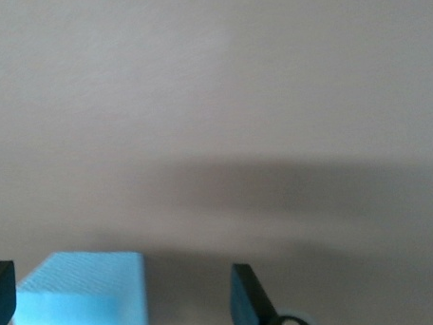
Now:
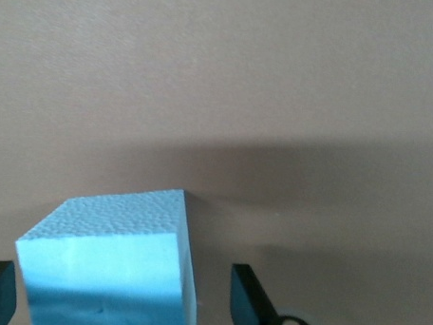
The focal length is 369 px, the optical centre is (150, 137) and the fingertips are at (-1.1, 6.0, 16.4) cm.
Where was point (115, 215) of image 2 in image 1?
[84, 275]
